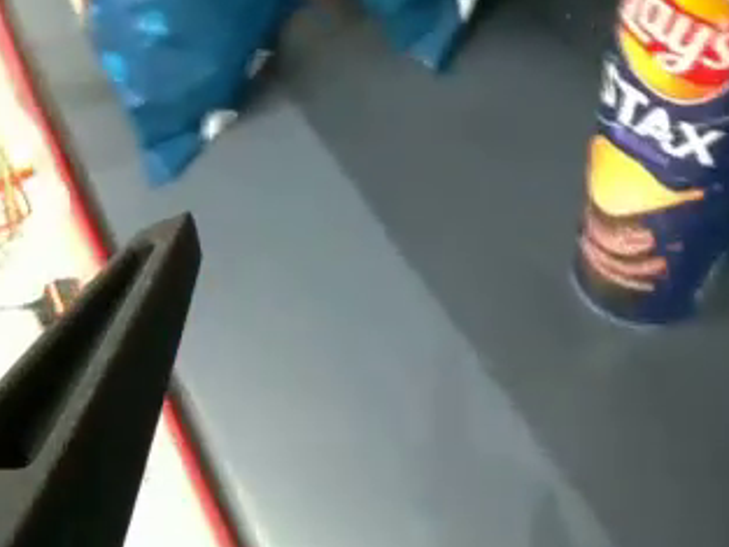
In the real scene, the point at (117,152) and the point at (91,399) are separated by 401 mm, point to point.
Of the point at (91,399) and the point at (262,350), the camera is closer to the point at (91,399).
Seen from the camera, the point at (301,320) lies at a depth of 382 mm.
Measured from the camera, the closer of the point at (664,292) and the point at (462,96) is the point at (664,292).
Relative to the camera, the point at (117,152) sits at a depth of 463 mm.
